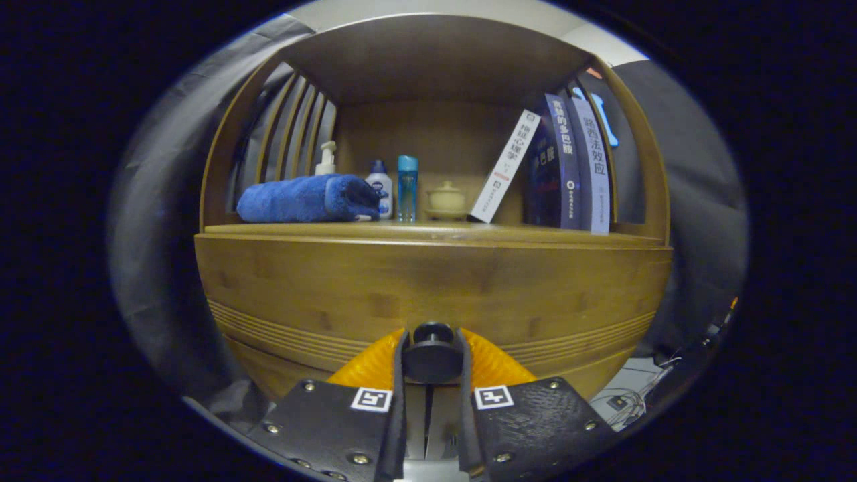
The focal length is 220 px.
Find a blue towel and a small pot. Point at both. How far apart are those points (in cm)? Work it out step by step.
Blue towel: at (331, 196), depth ≈ 19.8 cm
Small pot: at (447, 196), depth ≈ 39.1 cm
Offset in the image plane ≈ 13.8 cm
Depth offset = 39.1 - 19.8 = 19.3 cm
Total distance = sqrt(offset in the image plane^2 + depth offset^2) = sqrt(13.8^2 + 19.3^2) = 23.7 cm
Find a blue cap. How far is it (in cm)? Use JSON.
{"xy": [406, 161], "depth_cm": 38.8}
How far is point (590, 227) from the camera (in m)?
0.247
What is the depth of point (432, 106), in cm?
44.8
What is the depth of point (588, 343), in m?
0.146
